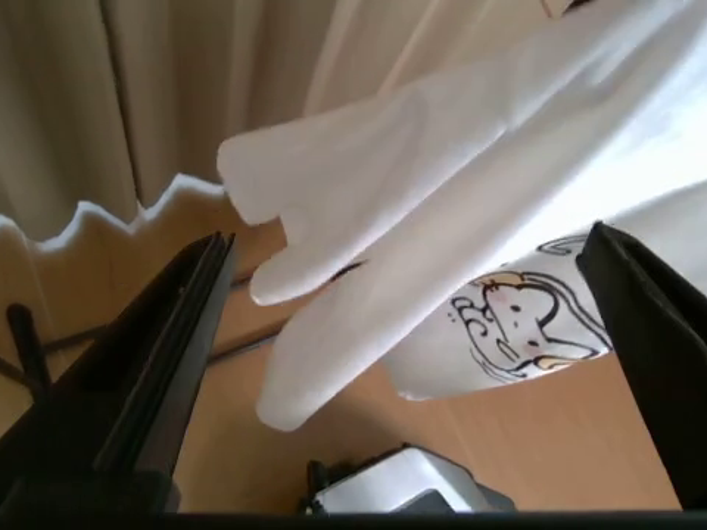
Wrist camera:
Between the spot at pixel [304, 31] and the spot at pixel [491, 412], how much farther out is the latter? roughly 0.46m
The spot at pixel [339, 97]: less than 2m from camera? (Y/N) Y
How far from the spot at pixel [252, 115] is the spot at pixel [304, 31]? roughly 0.25m
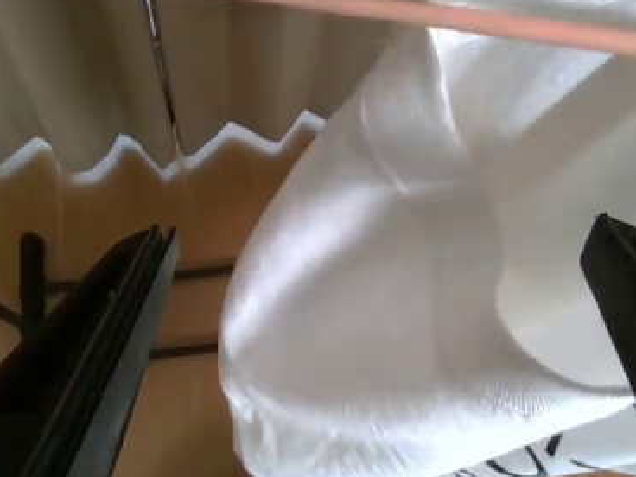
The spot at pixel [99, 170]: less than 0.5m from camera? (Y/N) N
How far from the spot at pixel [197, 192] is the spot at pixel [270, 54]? roughly 0.40m
